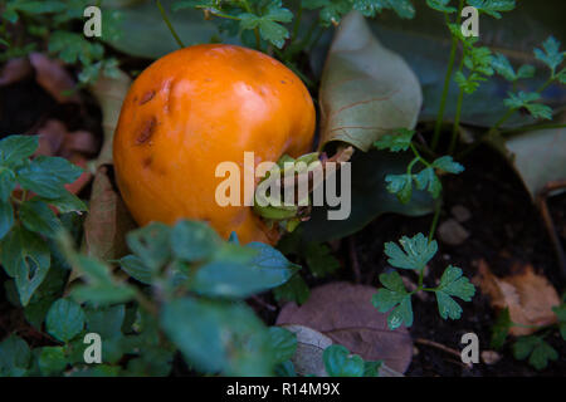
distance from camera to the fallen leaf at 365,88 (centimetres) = 32.9
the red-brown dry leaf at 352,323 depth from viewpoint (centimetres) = 32.0
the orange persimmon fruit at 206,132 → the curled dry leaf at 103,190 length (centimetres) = 6.4
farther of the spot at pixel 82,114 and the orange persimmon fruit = spot at pixel 82,114
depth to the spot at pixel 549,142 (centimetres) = 34.1
